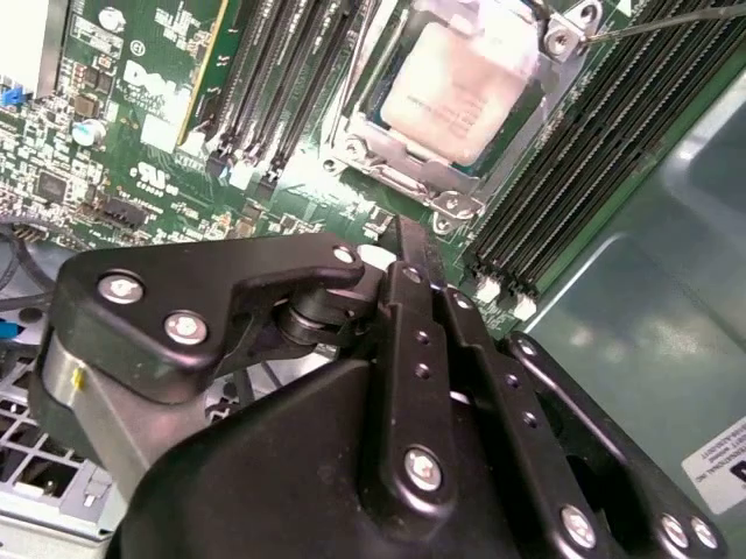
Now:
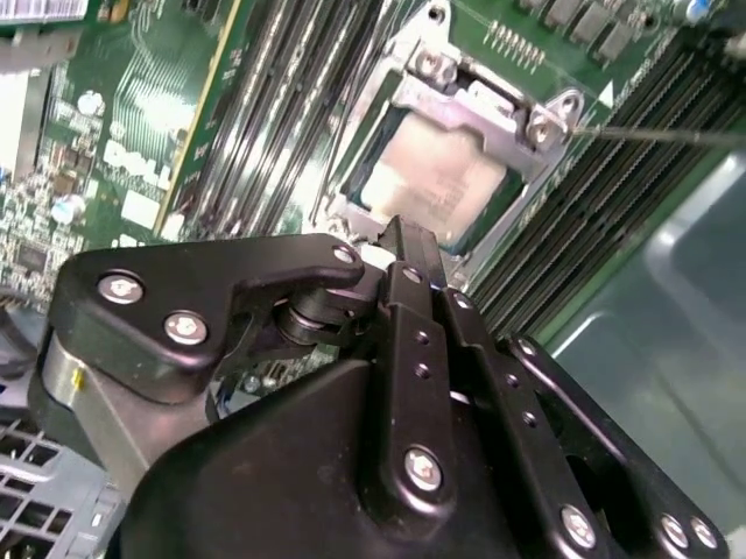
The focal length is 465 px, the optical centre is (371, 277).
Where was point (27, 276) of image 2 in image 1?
[46, 207]
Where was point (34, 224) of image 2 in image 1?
[54, 151]
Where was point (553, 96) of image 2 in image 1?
[571, 5]
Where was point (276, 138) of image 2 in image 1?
[296, 52]
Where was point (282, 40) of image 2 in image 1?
out of view
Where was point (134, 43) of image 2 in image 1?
out of view
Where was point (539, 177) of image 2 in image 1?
[556, 91]
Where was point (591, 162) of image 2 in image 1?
[608, 75]
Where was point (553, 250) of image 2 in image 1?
[569, 171]
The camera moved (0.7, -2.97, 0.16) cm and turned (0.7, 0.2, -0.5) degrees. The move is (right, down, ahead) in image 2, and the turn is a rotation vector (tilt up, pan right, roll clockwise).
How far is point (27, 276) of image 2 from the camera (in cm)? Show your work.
Match in image 1: (46, 207)
Lens distortion: small
With the camera's turn undone = (46, 207) rotated by (-0.7, -0.2, 0.5) degrees = (45, 210)
Shift in y = 210 - 276 = -66 px
Pixels from centre = 210 - 277 = -67 px
Depth = (focal length × move down - pixels from centre × move ahead) / shift = (465 × (-2.97) - (-67) × 0.16) / (-66) = (-1381.05 - (-10.72)) / (-66) = -1370.33 / (-66) = 20.8 cm
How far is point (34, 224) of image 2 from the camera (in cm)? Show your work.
Match in image 1: (54, 151)
Lens distortion: small
With the camera's turn undone = (54, 151) rotated by (-0.7, -0.2, 0.5) degrees = (54, 154)
Shift in y = 154 - 224 = -70 px
Pixels from centre = 154 - 277 = -123 px
Depth = (focal length × move down - pixels from centre × move ahead) / shift = (465 × (-2.97) - (-123) × 0.16) / (-70) = (-1381.05 - (-19.68)) / (-70) = -1361.37 / (-70) = 19.4 cm
